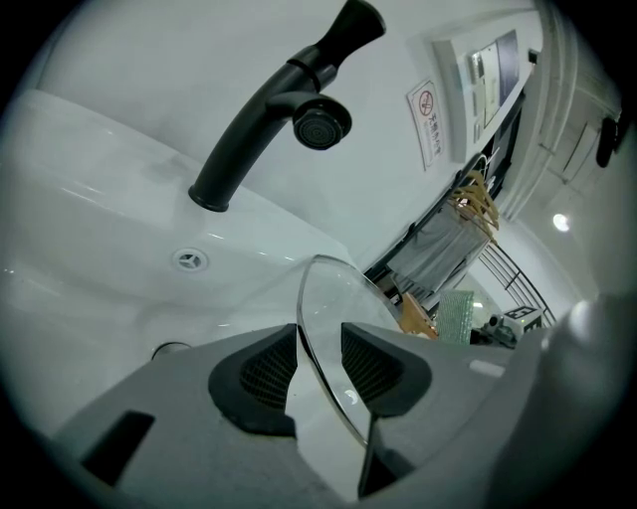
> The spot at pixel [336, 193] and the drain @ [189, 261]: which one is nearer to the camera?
the drain @ [189, 261]
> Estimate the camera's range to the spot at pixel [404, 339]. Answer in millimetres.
72 millimetres
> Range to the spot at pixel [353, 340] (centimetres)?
9.1 centimetres
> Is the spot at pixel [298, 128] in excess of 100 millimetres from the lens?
no
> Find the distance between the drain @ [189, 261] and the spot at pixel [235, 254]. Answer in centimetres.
4.5 centimetres
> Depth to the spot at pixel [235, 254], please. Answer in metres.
0.144 metres
